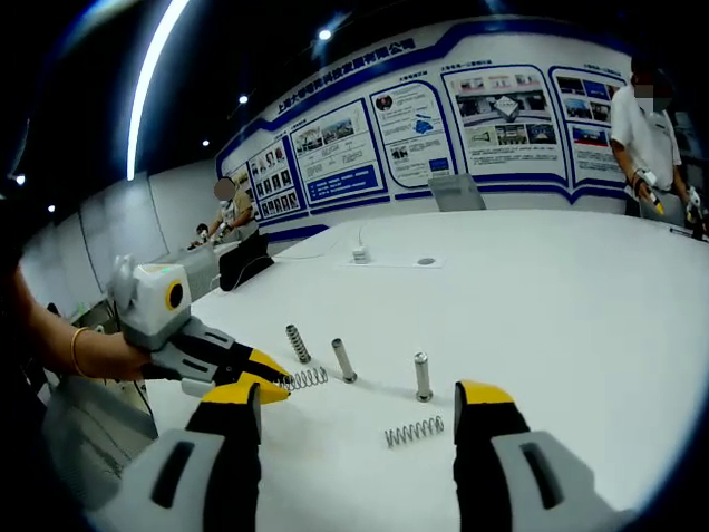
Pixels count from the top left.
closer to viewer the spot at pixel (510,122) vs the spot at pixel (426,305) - the spot at pixel (426,305)
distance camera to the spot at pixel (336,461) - 0.15 meters
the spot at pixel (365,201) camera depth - 2.60 meters
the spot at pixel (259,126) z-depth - 2.94 meters
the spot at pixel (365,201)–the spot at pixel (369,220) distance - 1.46 meters
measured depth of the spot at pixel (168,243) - 3.48 meters
